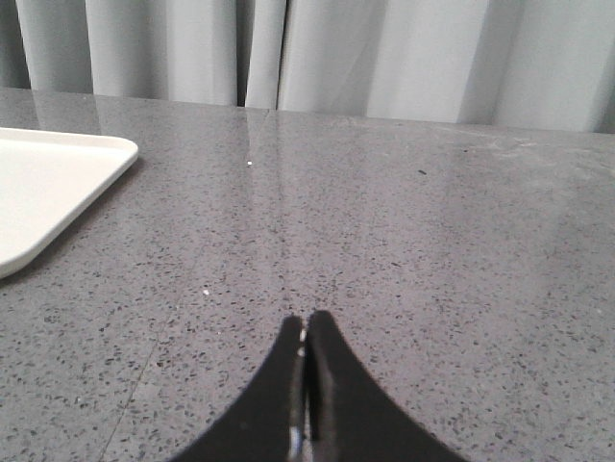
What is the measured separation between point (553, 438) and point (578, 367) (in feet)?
0.171

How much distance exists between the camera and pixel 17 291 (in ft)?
0.824

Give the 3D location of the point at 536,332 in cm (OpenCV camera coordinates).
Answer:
(12.1, 5.9, 24.9)

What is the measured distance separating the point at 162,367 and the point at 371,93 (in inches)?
20.20

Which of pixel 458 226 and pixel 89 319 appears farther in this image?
pixel 458 226

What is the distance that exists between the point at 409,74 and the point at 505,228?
0.327 meters

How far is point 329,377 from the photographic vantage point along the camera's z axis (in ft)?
0.271

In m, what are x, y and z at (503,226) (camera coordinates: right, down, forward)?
(0.149, 0.005, 0.357)

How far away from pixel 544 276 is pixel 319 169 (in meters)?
0.211

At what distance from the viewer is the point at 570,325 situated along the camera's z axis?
10.07 inches

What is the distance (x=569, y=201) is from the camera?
1.340ft

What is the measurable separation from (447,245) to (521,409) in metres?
0.137

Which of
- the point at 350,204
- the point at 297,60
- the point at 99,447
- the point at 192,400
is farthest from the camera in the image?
the point at 297,60

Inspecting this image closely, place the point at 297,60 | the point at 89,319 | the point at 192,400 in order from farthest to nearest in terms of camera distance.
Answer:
the point at 297,60
the point at 89,319
the point at 192,400

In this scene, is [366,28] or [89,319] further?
[366,28]

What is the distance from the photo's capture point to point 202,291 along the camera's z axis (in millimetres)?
262

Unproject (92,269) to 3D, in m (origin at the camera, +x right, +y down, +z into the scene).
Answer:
(-0.121, 0.029, 0.272)

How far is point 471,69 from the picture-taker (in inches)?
23.16

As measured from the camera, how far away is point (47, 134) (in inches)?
16.85

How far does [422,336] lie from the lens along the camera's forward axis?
0.240 meters

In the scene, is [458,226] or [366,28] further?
[366,28]

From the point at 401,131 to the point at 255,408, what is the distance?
1.721 feet

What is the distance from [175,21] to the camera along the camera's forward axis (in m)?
0.588
